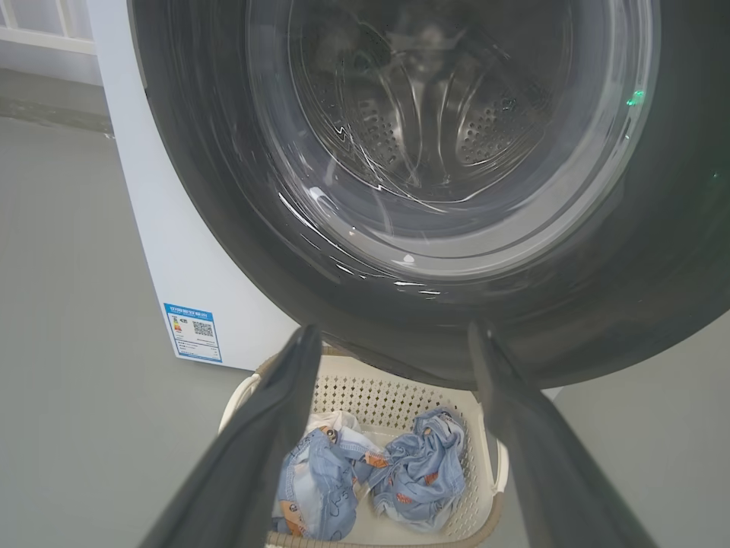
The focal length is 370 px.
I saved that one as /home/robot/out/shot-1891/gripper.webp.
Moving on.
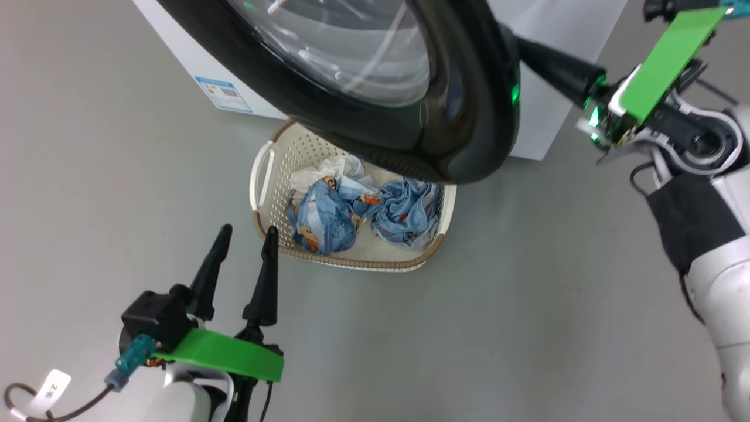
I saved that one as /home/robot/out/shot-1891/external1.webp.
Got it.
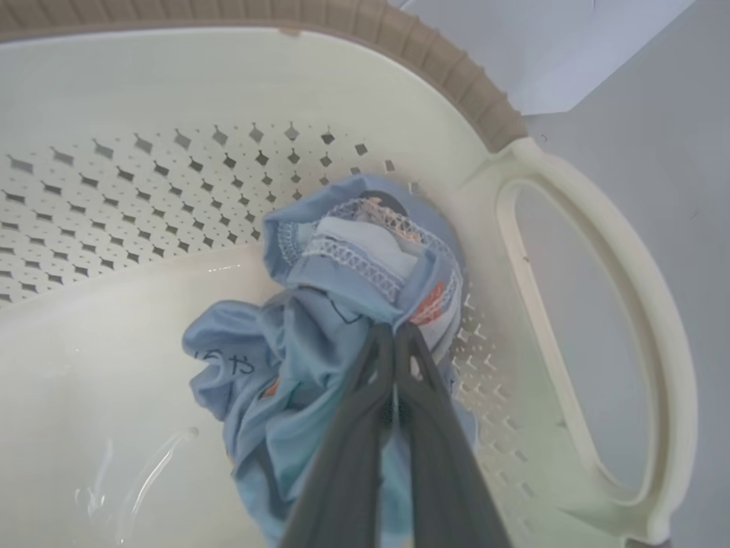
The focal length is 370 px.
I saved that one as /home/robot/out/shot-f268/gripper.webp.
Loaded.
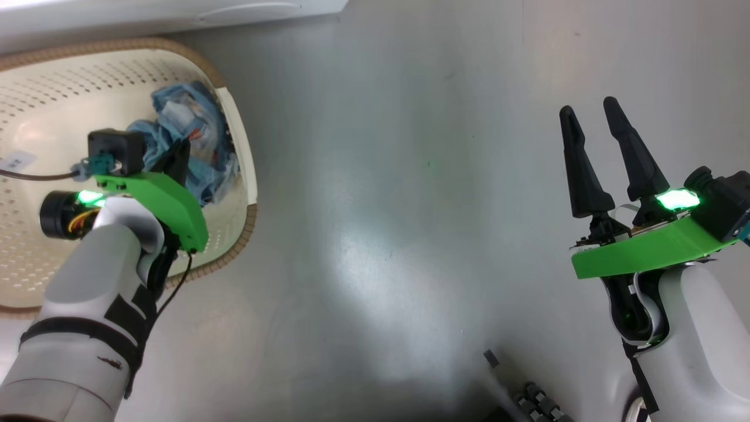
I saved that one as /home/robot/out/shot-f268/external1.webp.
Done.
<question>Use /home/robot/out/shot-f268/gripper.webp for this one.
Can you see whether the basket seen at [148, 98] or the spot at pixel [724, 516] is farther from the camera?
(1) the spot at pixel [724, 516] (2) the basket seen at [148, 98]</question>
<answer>1</answer>
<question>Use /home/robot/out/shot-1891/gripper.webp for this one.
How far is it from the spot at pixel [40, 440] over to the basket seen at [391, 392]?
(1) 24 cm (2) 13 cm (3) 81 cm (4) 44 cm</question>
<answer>4</answer>
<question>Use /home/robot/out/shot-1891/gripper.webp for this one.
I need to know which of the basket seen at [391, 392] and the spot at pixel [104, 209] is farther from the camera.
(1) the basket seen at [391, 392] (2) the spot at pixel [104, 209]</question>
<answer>2</answer>
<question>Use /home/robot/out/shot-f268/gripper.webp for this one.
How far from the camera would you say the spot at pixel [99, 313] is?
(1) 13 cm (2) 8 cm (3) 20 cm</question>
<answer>3</answer>
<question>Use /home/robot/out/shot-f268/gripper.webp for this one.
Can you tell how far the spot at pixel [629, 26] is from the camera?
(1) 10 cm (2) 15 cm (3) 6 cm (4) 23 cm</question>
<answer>2</answer>
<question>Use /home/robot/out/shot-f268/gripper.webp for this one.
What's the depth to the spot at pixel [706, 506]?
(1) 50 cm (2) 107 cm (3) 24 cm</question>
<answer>3</answer>
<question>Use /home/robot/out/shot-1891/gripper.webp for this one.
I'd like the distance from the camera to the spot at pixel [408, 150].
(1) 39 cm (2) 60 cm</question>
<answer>1</answer>
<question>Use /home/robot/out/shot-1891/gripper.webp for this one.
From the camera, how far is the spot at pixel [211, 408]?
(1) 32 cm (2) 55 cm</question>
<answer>2</answer>
